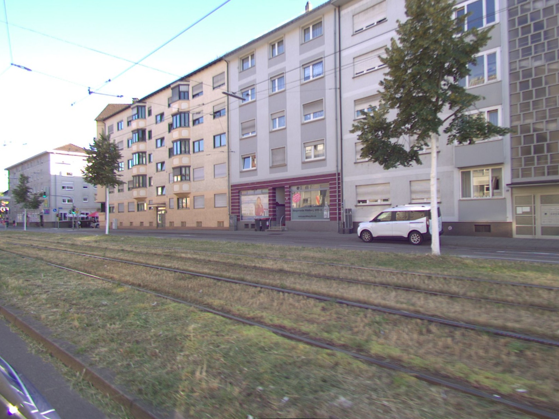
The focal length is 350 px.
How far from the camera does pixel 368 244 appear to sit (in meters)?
17.0

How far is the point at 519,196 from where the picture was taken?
16102 millimetres

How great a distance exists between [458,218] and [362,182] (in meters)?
6.27

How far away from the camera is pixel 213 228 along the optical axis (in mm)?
33725

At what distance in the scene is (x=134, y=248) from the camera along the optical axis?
54.0 ft

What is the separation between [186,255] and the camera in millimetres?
12557

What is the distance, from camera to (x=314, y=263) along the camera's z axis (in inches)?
367

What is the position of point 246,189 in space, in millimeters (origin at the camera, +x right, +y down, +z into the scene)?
(-2830, -1682, 30245)

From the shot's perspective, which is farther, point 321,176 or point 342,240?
point 321,176

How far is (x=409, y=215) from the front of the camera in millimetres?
16341

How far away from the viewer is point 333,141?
23876mm

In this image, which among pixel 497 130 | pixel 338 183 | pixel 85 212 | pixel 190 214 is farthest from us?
pixel 85 212

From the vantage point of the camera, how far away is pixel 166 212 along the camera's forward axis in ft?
131

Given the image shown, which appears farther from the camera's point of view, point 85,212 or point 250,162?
point 85,212

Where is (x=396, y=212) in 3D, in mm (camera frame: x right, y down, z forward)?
(5732, 132, 16853)

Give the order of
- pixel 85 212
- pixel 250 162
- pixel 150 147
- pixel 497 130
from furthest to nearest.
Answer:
pixel 85 212
pixel 150 147
pixel 250 162
pixel 497 130

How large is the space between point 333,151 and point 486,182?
957cm

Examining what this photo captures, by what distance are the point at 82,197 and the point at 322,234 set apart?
6847 centimetres

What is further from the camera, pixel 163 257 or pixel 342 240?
pixel 342 240

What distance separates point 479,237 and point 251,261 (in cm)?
1248

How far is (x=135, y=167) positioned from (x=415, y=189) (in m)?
35.2

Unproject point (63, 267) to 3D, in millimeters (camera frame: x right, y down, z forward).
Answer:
(-6182, 1605, 10283)

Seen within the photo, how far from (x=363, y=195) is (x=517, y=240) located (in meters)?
9.10
